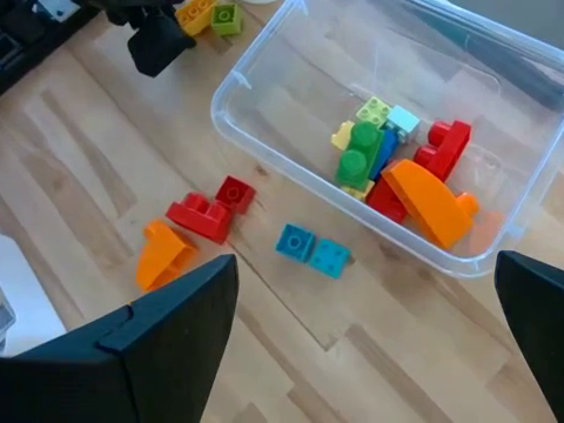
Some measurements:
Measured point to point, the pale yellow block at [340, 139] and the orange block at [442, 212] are 0.133 m apart.
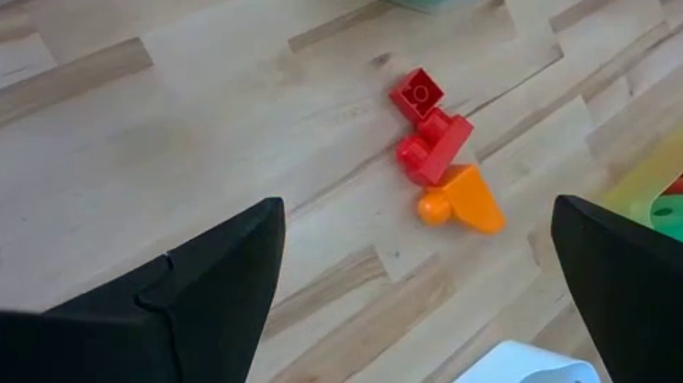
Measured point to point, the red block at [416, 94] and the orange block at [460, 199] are 0.096 m apart.
